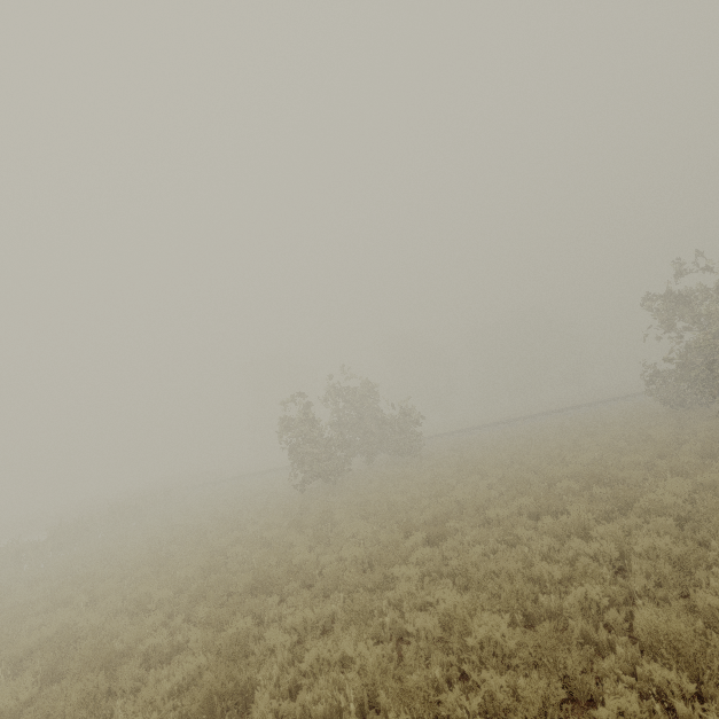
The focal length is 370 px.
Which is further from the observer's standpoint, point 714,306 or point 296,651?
point 714,306

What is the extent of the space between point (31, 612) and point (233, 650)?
28.2ft

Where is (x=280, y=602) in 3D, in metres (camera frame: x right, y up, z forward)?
(-1.87, -5.75, 8.58)

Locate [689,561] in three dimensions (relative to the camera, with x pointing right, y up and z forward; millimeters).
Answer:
(5436, -3348, 6025)

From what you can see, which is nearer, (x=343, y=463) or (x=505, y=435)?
(x=343, y=463)

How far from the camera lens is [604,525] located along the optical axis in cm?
810

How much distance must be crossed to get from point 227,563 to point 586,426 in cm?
2146

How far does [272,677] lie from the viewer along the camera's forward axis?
5452mm

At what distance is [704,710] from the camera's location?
3.87 meters

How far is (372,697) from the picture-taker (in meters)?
4.79

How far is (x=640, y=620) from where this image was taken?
4.62 m

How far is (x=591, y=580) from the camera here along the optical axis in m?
5.75

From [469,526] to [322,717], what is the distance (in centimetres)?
641

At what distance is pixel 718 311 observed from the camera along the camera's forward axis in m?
14.3

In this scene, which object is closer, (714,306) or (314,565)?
(314,565)

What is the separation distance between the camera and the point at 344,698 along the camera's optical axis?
4.67m

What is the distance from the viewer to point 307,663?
5.31m

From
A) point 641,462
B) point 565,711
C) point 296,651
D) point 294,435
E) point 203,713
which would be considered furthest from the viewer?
point 294,435

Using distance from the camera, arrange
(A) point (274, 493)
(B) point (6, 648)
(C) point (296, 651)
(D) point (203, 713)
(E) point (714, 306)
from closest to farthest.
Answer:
(D) point (203, 713)
(C) point (296, 651)
(B) point (6, 648)
(E) point (714, 306)
(A) point (274, 493)

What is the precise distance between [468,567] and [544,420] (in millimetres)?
27990
